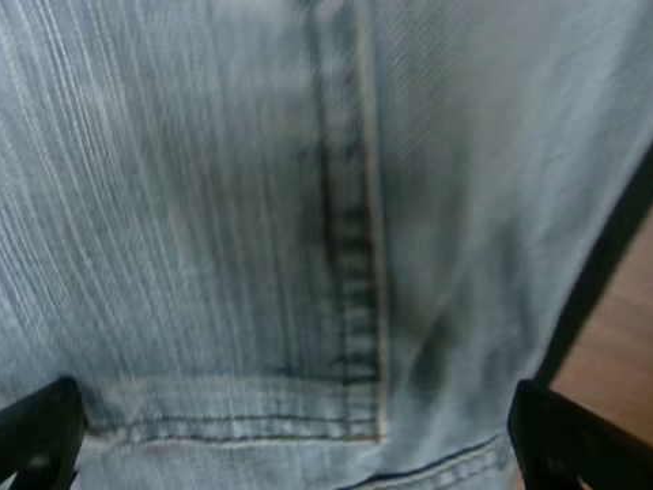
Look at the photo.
**Question:** From where this photo was taken, how far away is the point at (611, 455)? Report lengths in mm. A rough figure will do.
**Answer:** Around 68 millimeters.

**Question:** Tell me the distance from the viewpoint to the point at (42, 434). Report lengths in mm. A rough figure will do.
**Answer:** Approximately 78 millimeters.

**Question:** distance from camera to the point at (55, 428)? Report lengths in mm. A rough figure will do.
**Answer:** It's roughly 82 millimeters from the lens.

**Question:** The point at (55, 402) is less than 40 millimeters from camera, true? (Y/N)
**Answer:** N

